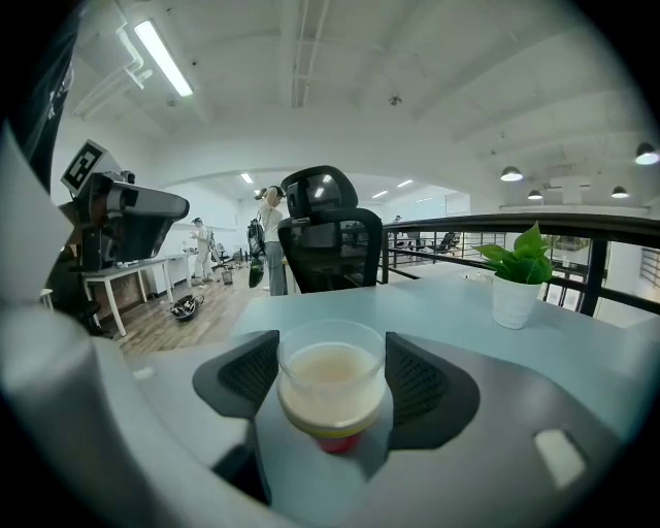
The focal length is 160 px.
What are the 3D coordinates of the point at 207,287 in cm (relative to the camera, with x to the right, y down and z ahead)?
(-282.2, 63.7, 300.1)

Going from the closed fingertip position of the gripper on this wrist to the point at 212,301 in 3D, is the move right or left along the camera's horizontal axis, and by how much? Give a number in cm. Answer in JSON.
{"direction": "left", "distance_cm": 201.3}

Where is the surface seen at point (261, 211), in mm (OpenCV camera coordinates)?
(-809, -552, 1683)

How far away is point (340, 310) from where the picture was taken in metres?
0.374

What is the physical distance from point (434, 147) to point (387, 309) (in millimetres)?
4271

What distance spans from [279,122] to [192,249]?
3464 mm

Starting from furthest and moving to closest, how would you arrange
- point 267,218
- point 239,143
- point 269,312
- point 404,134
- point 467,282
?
point 404,134 → point 239,143 → point 267,218 → point 467,282 → point 269,312

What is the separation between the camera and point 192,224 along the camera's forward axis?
327.4 centimetres

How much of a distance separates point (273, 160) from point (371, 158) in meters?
1.814

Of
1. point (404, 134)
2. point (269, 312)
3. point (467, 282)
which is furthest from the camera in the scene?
point (404, 134)

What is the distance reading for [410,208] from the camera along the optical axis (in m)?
4.717

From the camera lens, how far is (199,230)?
122.43 inches

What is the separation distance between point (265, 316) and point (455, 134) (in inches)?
202.60

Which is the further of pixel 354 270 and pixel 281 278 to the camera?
pixel 281 278

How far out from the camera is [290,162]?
240.4 cm

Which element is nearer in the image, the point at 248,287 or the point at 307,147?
the point at 307,147

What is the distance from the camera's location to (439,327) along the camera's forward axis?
0.262 metres

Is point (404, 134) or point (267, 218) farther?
point (404, 134)

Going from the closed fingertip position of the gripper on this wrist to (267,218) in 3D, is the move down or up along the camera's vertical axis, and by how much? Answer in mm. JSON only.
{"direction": "up", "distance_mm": 527}

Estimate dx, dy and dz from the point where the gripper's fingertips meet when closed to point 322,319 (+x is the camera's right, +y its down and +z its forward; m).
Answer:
(-0.013, 0.083, 0.234)

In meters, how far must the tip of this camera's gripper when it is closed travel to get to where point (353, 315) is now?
0.262

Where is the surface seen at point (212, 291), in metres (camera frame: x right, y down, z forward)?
(-2.443, 0.661, 2.744)

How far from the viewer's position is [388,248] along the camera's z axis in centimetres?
138.0

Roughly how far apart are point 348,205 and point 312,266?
0.986ft

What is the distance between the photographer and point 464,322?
0.258 metres

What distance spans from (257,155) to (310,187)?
103.34 inches

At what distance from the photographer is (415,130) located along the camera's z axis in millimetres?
2575
